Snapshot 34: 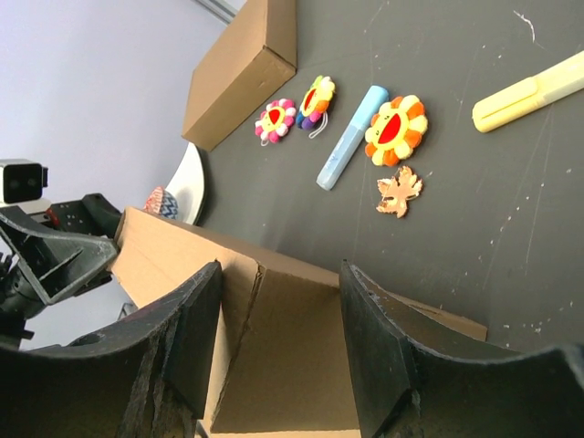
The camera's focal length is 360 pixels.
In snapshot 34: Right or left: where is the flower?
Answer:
right
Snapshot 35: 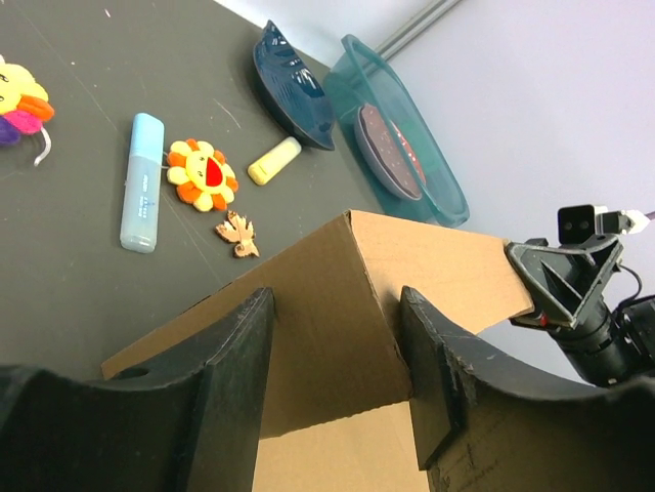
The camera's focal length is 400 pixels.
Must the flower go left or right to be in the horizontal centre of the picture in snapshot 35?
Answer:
right
